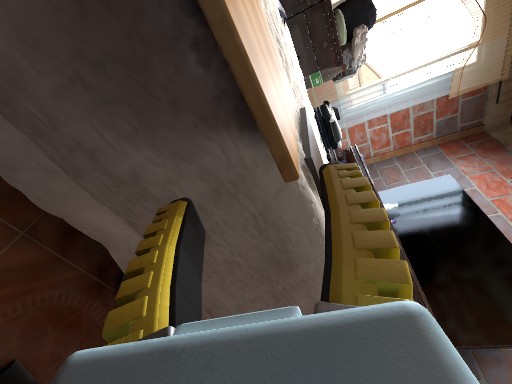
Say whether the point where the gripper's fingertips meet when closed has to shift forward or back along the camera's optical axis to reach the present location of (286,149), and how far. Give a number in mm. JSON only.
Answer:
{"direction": "forward", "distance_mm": 40}

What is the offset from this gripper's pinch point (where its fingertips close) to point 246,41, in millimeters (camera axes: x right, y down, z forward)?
(-7, -102, 8)

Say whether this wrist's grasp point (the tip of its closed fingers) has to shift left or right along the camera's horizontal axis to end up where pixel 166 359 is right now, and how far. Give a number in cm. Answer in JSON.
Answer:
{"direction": "left", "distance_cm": 1.9}

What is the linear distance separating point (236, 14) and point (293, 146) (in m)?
0.11

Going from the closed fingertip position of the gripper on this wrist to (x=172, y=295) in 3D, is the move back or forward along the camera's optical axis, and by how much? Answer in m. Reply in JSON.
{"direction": "back", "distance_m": 0.062}

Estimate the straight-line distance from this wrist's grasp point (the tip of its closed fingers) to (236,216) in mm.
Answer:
193

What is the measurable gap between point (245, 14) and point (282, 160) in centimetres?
10.8

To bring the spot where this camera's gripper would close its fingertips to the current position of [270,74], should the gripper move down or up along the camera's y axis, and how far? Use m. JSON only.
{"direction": "up", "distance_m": 0.108}

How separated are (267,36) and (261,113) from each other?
0.14 m

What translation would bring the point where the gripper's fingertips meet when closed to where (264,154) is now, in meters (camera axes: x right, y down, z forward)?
(0.009, -0.051, 0.133)

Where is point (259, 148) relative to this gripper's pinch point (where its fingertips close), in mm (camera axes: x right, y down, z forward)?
(3, -57, 127)

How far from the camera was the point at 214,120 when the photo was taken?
240 mm

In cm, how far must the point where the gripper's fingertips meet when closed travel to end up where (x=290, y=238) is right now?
22.5

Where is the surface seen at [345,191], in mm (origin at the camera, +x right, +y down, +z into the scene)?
(38, 0, 101)

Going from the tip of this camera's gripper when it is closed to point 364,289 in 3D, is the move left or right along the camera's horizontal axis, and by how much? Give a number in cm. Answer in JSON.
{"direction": "right", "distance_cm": 2.7}

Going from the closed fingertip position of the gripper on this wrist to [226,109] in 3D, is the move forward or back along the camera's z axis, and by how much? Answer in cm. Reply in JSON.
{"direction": "forward", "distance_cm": 9.4}

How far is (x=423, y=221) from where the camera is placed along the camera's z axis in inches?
73.19

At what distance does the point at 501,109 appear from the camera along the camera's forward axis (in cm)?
239.8

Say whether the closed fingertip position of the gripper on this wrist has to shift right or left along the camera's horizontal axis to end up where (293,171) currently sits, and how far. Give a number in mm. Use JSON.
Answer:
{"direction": "right", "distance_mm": 29}

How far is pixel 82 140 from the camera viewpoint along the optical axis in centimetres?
25.1
